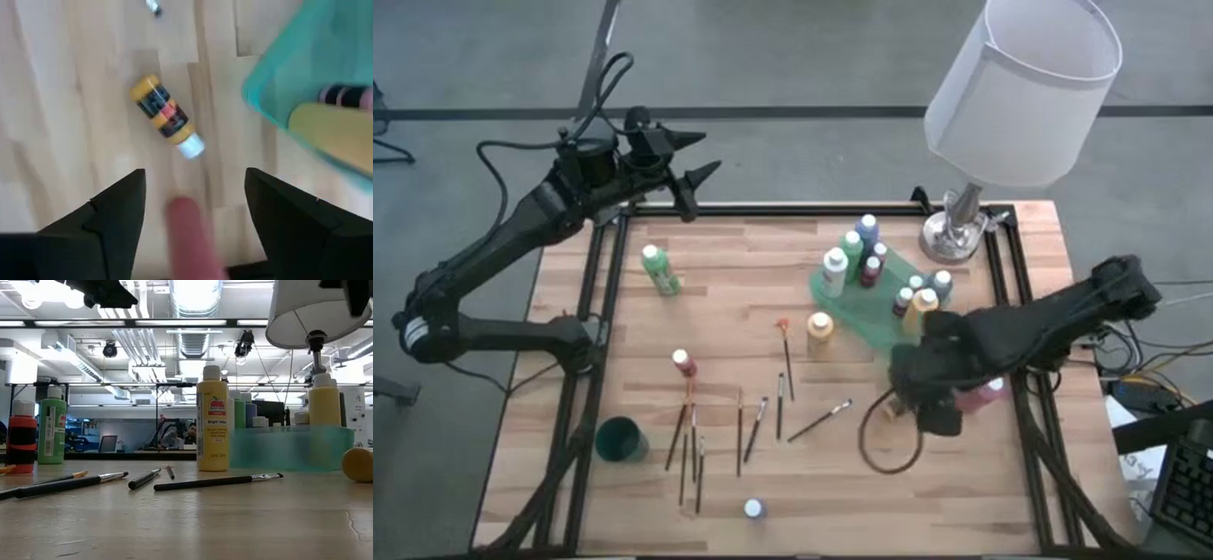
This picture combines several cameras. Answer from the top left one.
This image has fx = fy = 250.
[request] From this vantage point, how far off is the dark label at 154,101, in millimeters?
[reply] Around 254 mm.
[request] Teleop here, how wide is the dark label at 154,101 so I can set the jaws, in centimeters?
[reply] Around 2.0 cm.
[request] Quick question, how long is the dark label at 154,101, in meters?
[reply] Around 0.031 m.
